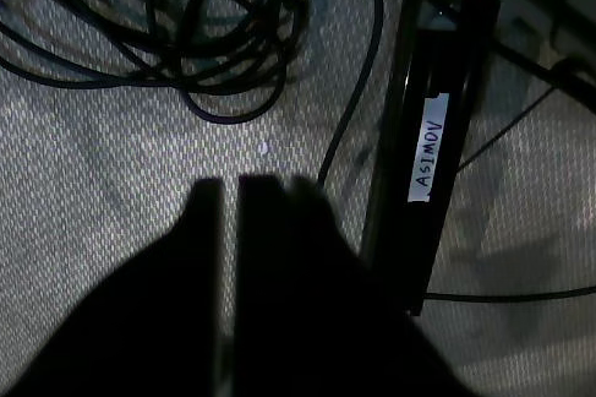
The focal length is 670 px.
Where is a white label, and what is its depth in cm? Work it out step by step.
Position in the image: (433, 118)
Endpoints: (418, 200), (437, 96)
Size in pixels = √((437 − 418)² + (200 − 96)²) = 106 px
Physical size ≈ 10.1 cm
Distance = focal length × physical size ÷ size in pixels = 670 × 10.1 ÷ 106 = 63.8 cm
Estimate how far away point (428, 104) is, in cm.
60.2
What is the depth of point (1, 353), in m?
0.855
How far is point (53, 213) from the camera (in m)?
0.737
